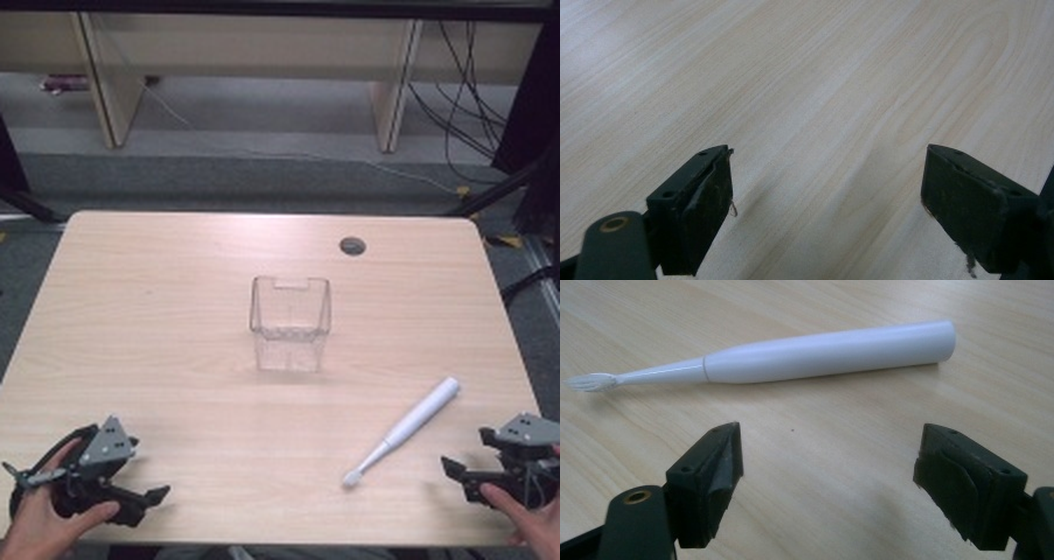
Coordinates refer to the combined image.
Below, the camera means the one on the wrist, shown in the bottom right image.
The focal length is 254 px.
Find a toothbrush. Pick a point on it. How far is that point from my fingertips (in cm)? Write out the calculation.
Where the fingertips would meet: at (826, 434), depth ≈ 11.2 cm
Toothbrush: at (793, 356), depth ≈ 15.3 cm
Ahead = object depth − fingertip depth = 15.3 − 11.2 = 4.1 cm
Right of the fingertips ≈ -1.7 cm
Down from the fingertips ≈ -4.5 cm
Distance = √(ahead² + right² + down²) = √(4.1² + (-1.7)² + (-4.5)²) = 6.3 cm
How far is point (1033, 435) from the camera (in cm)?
14.1
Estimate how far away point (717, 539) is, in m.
0.125
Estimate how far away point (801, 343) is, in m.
0.153
